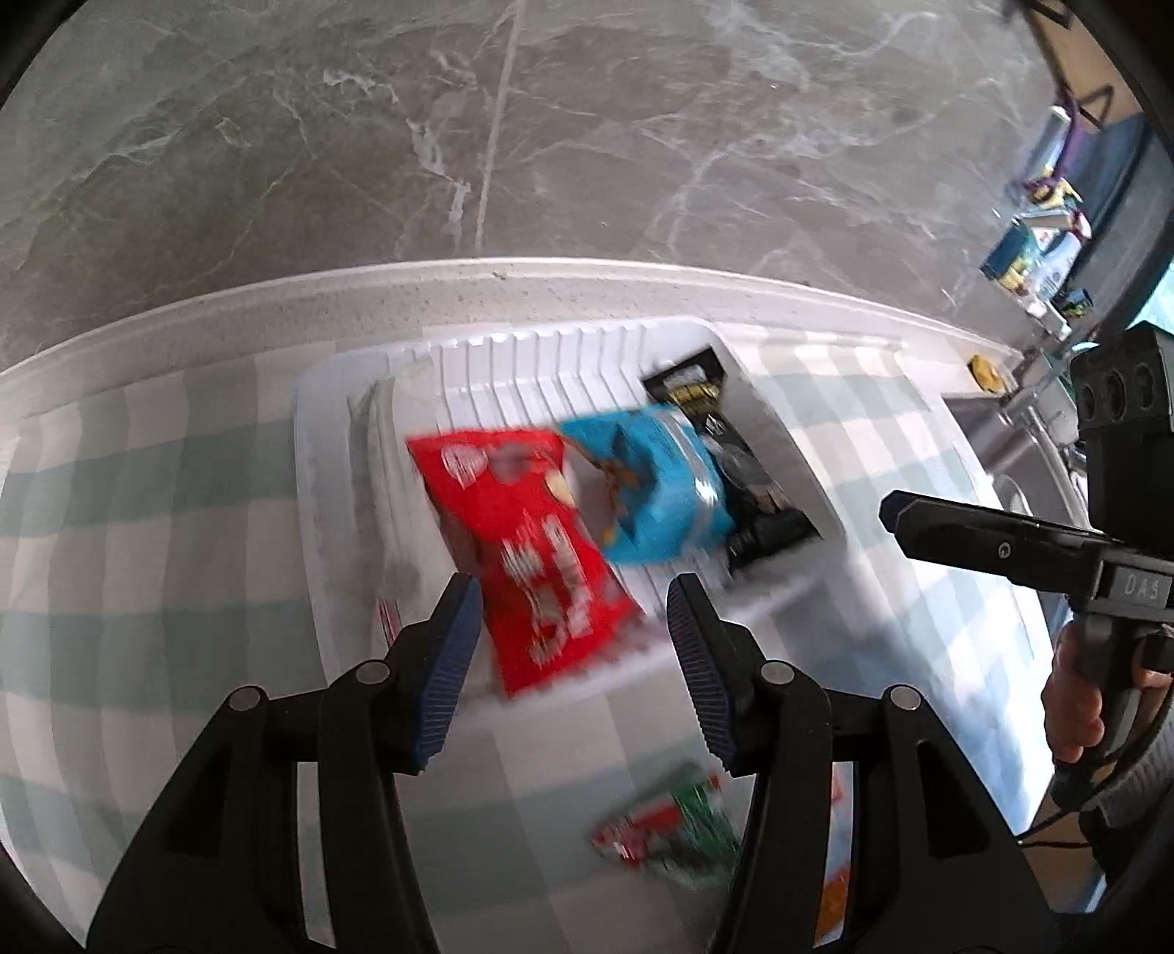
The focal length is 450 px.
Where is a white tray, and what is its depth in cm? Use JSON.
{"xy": [540, 376], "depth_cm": 28.2}
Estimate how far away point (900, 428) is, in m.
0.374
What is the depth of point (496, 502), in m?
0.174
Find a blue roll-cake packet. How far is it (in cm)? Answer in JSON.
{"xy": [666, 485], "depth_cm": 19.7}
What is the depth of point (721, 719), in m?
0.071
